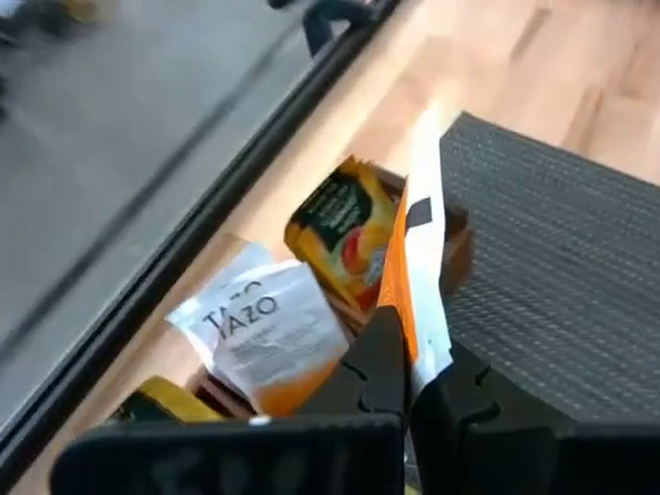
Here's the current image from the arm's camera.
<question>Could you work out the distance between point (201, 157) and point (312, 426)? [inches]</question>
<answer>71.9 in</answer>
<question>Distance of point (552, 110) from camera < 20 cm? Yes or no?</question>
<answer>no</answer>
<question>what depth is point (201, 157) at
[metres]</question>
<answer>1.758 m</answer>
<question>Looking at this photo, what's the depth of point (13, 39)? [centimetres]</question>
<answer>267.4 cm</answer>
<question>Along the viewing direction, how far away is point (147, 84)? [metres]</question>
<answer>2.133 m</answer>
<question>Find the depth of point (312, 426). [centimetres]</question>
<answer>3.6 cm</answer>
